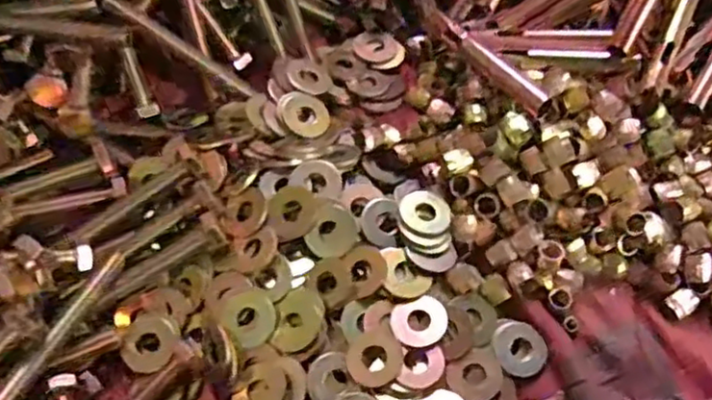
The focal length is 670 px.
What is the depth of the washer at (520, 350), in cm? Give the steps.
Endpoints: (520, 321), (520, 380)
Real span ≈ 2.6 cm
Apparent span = 380 - 321 = 59 px
Depth = focal length * real span / apparent span = 670 * 2.6 / 59 = 29.5 cm
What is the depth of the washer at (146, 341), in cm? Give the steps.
Endpoints: (120, 337), (180, 337)
Real span ≈ 2.6 cm
Apparent span = 180 - 120 = 60 px
Depth = focal length * real span / apparent span = 670 * 2.6 / 60 = 29.0 cm
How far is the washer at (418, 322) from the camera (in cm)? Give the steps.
Endpoints: (389, 322), (448, 322)
Real span ≈ 2.6 cm
Apparent span = 448 - 389 = 59 px
Depth = focal length * real span / apparent span = 670 * 2.6 / 59 = 29.5 cm
